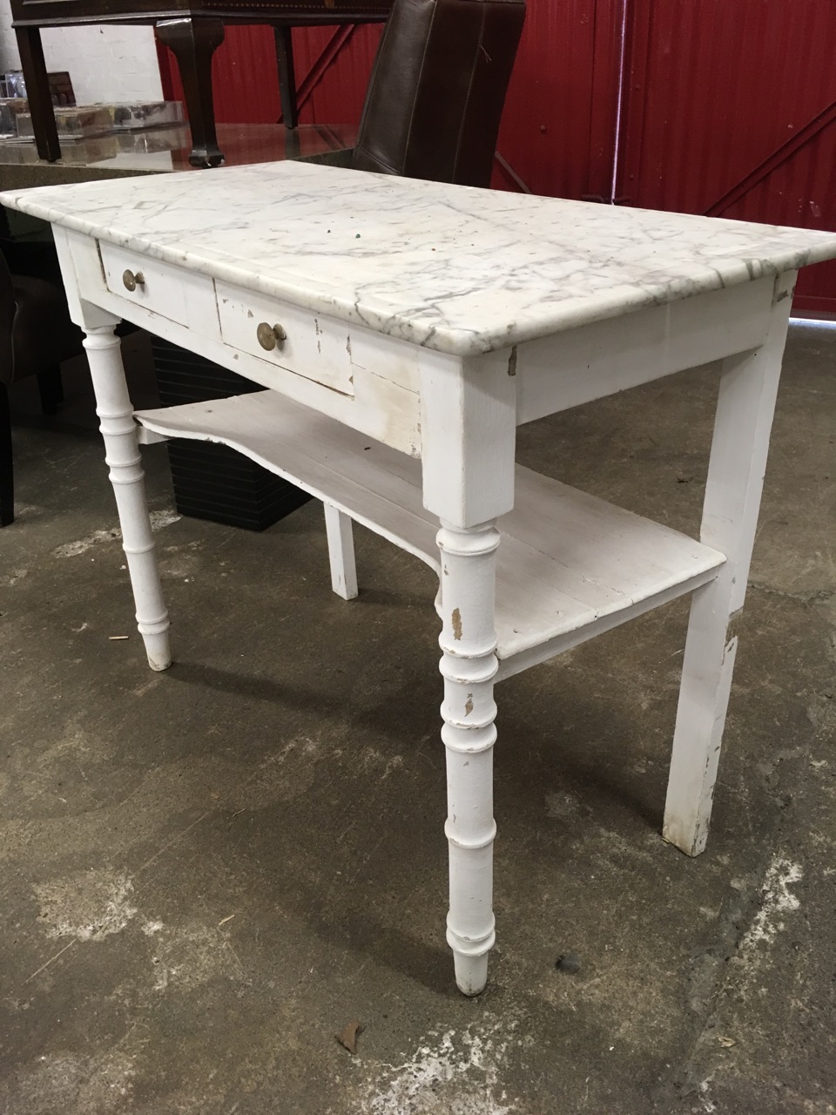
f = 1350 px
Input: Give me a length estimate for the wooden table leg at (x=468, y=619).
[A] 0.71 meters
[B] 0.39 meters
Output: [A]
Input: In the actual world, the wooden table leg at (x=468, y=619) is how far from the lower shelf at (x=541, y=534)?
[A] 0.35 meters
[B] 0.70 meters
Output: [A]
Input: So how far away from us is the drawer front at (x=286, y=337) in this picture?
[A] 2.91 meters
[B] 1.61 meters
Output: [B]
